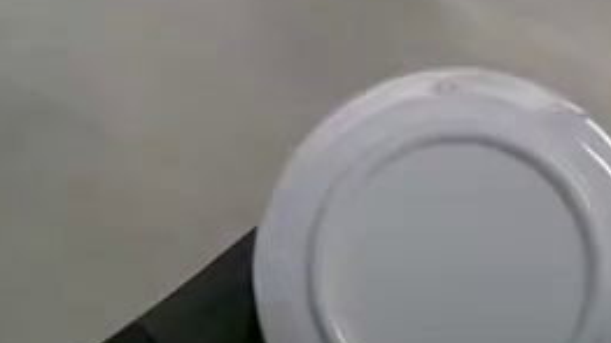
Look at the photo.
estimated depth of the white-lidded spice jar at column 462, row 264:
82 mm
d(the white-lidded spice jar at column 462, row 264, pixel column 593, row 138):
20 mm
pixel column 99, row 306 depth beyond pixel column 476, row 232:
290 mm
pixel column 425, row 201–pixel column 476, row 232 distance:
7 mm
pixel column 593, row 138 camera depth:
82 mm
pixel column 47, row 138 depth from viewpoint:
331 mm
estimated depth of pixel column 138, row 255:
356 mm
